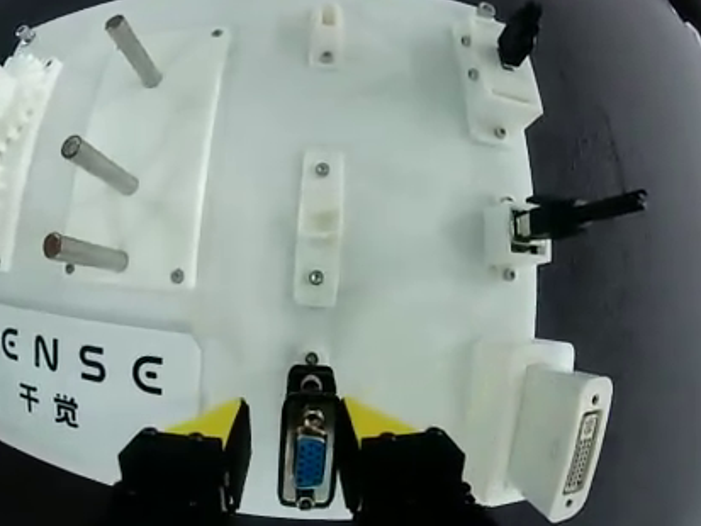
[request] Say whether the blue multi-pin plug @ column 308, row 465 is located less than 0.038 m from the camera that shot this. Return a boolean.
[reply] False
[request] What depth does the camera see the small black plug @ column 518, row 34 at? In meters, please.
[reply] 0.110 m.
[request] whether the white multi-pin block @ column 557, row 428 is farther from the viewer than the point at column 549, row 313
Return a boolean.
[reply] False
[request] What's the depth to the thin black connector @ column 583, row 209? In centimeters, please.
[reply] 9.1 cm.
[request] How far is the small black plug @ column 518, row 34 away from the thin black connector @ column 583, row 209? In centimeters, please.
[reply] 7.6 cm.
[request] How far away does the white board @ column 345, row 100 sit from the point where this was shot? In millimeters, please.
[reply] 139 mm.
